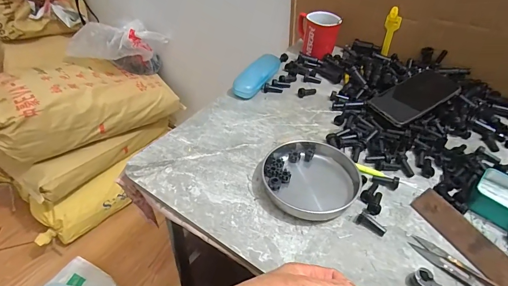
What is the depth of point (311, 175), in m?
0.46
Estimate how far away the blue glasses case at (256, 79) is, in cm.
66.2
